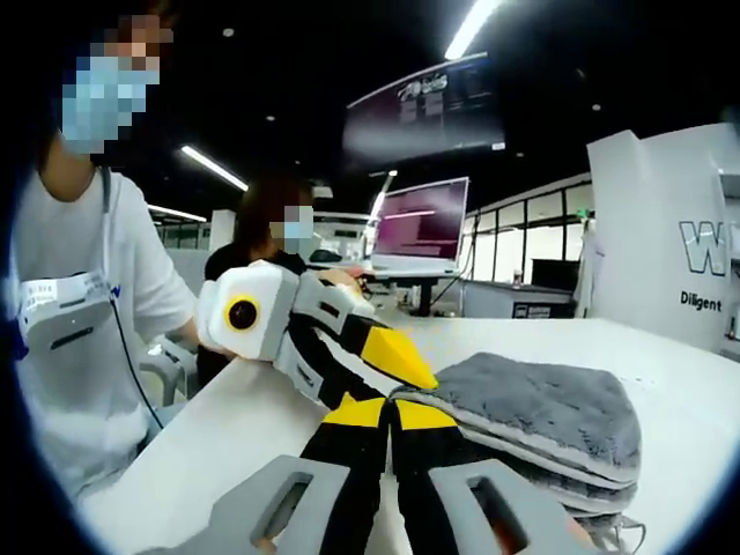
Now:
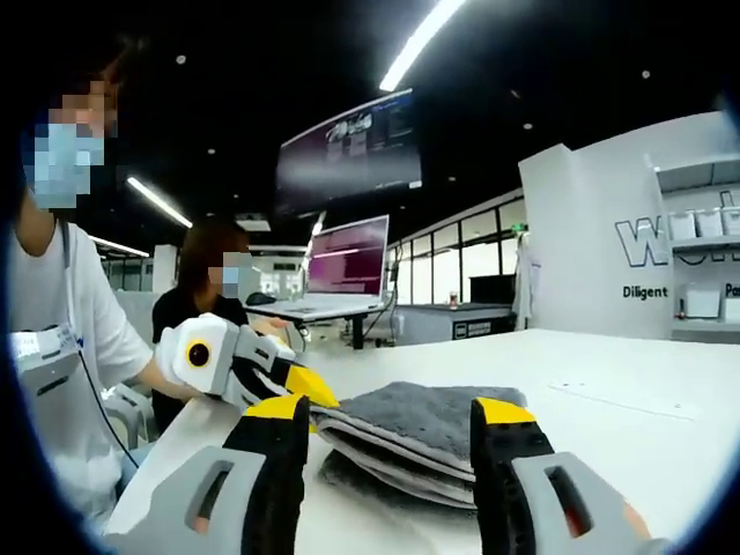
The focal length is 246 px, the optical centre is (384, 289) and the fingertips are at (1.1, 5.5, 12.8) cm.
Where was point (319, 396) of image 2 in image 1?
[411, 372]
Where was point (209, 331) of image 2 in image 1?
[259, 283]
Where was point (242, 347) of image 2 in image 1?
[302, 301]
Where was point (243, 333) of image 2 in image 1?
[304, 283]
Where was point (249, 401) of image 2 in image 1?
[307, 377]
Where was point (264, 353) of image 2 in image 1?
[332, 308]
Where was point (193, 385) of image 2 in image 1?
[235, 351]
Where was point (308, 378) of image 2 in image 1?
[395, 345]
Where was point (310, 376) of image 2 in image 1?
[399, 341]
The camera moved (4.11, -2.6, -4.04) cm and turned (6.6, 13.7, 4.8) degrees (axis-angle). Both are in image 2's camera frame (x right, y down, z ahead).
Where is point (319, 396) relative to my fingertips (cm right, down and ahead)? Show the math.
Same point in image 1: (411, 372)
Lens distortion: too large to triangulate
Depth ~ 17.4 cm
Right of the camera ~ -5.0 cm
Down from the camera ~ 8.3 cm
Offset = (right, down, depth) - fingertips = (-5.0, 8.3, 17.4) - (1.1, 5.5, 12.8) = (-6.1, 2.8, 4.6) cm
Would closing now pinch that exact spot? no
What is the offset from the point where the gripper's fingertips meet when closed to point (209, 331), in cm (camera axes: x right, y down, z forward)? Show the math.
Same point in image 1: (259, 283)
Lens distortion: too large to triangulate
Depth ~ 18.5 cm
Right of the camera ~ -16.4 cm
Down from the camera ~ 3.9 cm
Offset = (right, down, depth) - fingertips = (-16.4, 3.9, 18.5) - (1.1, 5.5, 12.8) = (-17.5, -1.6, 5.7) cm
Would closing now pinch that exact spot? no
